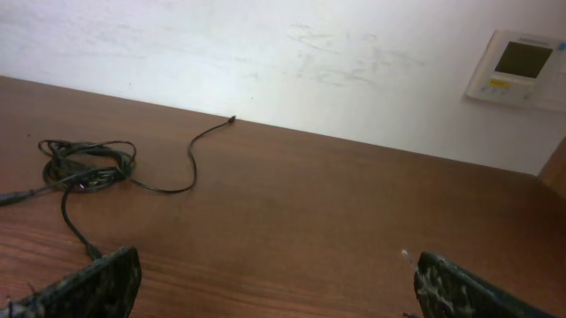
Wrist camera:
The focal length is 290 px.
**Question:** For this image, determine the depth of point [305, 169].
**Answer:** ~49.3 cm

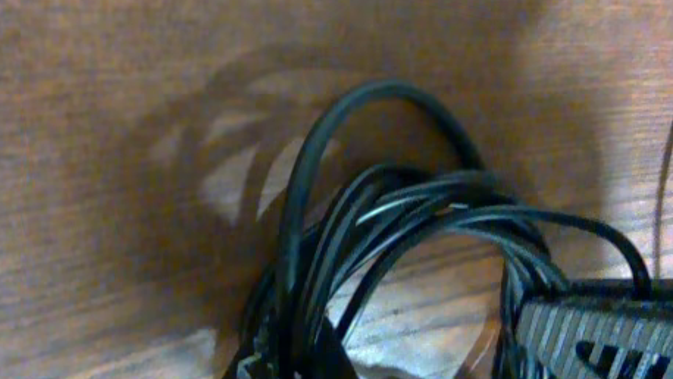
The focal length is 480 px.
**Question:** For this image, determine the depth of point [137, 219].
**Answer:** ~9.0 cm

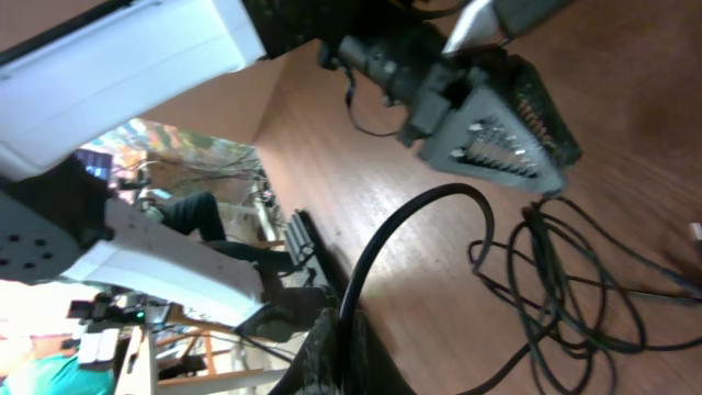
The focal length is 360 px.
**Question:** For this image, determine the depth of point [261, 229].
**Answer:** ~279.8 cm

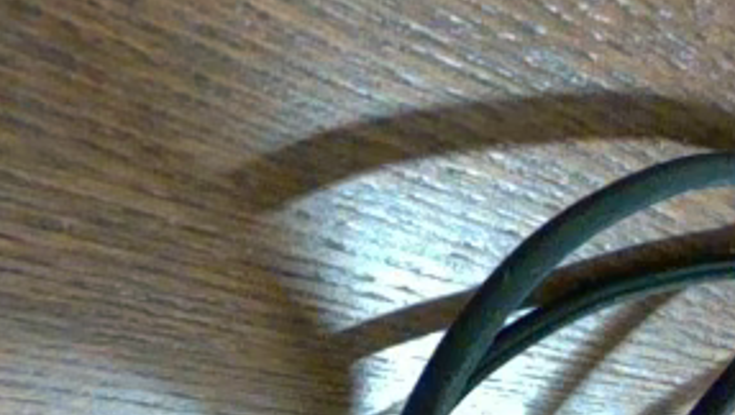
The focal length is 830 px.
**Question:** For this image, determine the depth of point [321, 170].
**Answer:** ~8.1 cm

